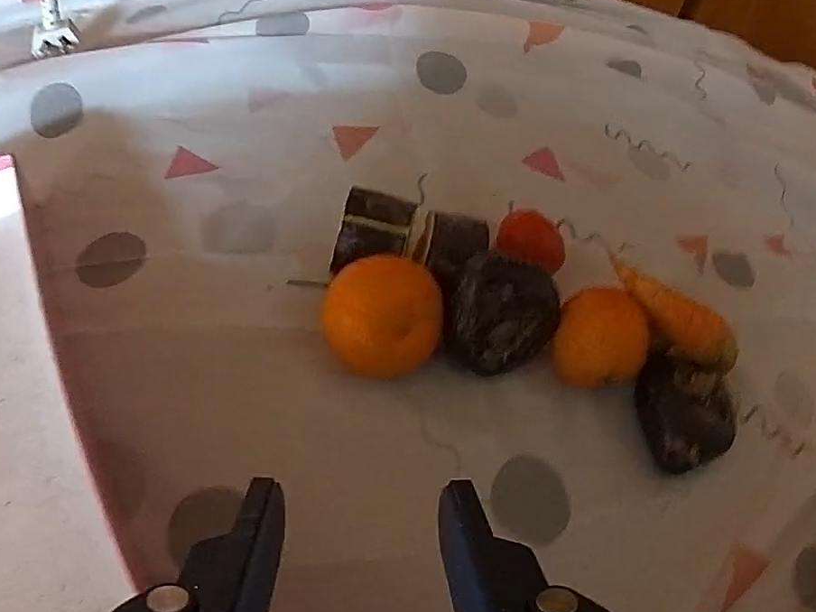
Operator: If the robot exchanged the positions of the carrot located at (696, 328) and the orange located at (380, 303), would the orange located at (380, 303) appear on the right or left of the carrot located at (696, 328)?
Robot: right
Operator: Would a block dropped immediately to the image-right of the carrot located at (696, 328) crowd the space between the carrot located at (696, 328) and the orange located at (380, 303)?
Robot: no
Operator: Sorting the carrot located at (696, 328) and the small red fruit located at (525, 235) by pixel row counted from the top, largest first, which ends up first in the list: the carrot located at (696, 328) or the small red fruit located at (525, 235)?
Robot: the carrot
